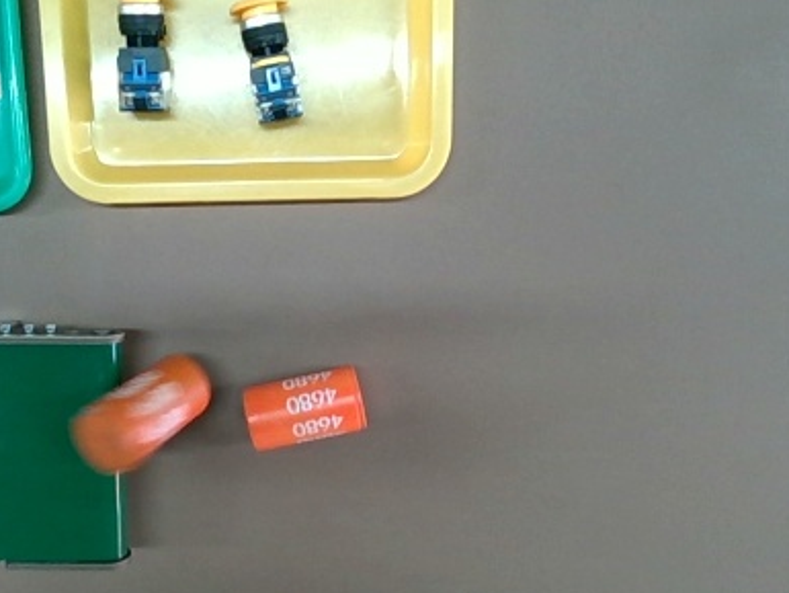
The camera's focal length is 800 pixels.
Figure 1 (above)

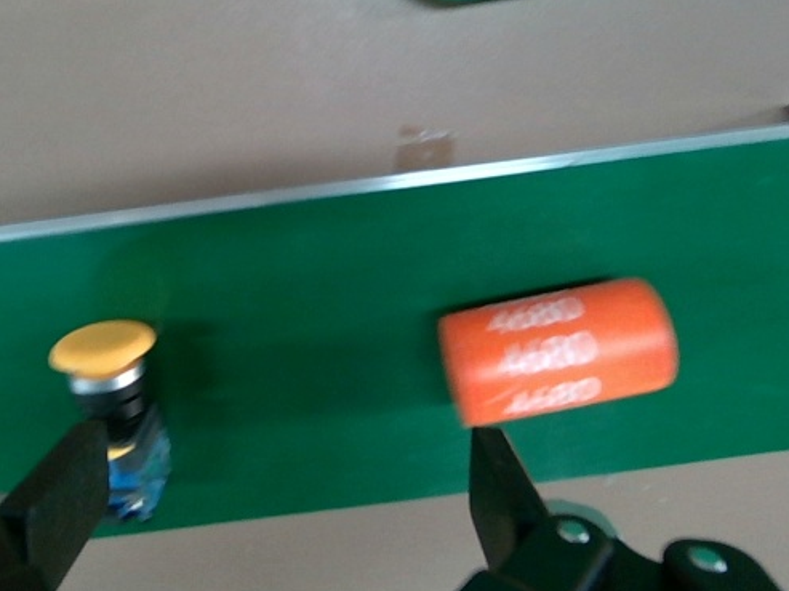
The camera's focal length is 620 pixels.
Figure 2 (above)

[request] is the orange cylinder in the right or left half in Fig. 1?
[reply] Left
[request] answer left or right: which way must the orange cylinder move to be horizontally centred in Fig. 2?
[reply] Left
